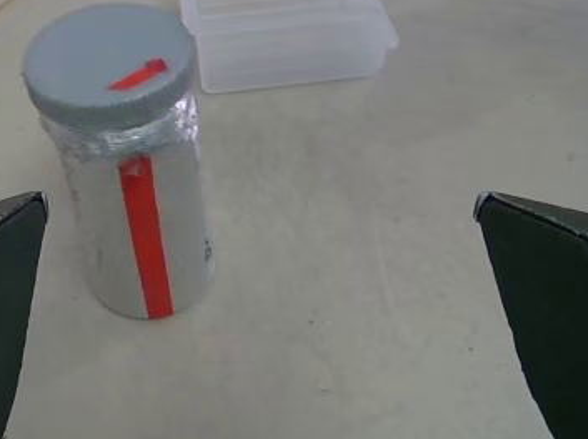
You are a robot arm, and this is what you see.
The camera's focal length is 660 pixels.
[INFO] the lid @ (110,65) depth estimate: 7 inches.
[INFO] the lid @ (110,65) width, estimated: 2 inches.
